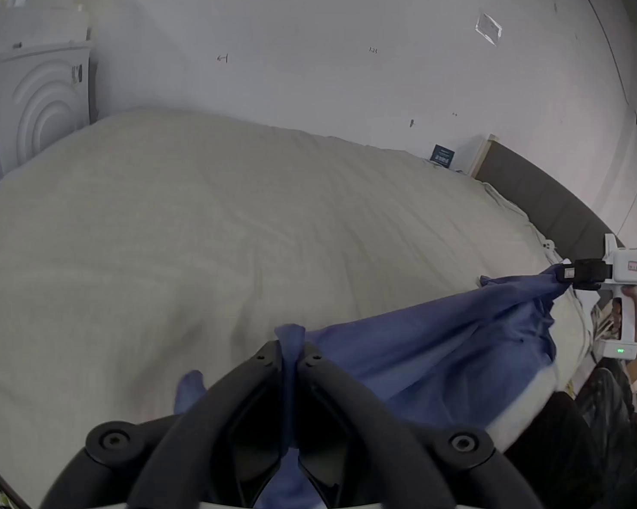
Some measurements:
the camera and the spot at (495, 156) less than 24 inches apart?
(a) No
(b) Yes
a
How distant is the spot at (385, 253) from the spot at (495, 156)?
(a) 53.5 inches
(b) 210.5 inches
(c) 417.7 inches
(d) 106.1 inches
a
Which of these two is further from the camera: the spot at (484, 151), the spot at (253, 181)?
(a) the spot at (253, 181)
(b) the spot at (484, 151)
b
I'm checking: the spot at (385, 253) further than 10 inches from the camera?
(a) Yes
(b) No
a
